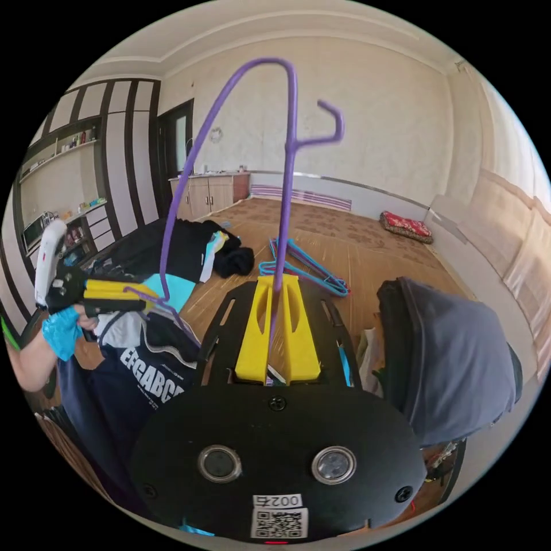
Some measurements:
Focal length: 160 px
Less than 4 feet between the lens and the spot at (388,186)?
(A) No
(B) Yes
Answer:
A
which of the spot at (243,167) and the spot at (389,385) does the camera see from farther away
(A) the spot at (389,385)
(B) the spot at (243,167)
Answer:
B
Guess how far the spot at (203,156) is from the lens.
(A) 60.4 feet
(B) 7.5 feet
(C) 15.0 feet
(D) 30.1 feet
Answer:
B
Which of the two, the spot at (194,292) or the spot at (332,221), is further from the camera?
(A) the spot at (332,221)
(B) the spot at (194,292)
Answer:
A
Let me know the depth of the spot at (280,137).
(A) 22.4 feet
(B) 11.6 feet
(C) 3.1 feet
(D) 6.0 feet
Answer:
D
Tell me the distance between the spot at (388,186) and the spot at (389,385).
(A) 8.3 feet
(B) 2.9 feet
(C) 4.9 feet
Answer:
A
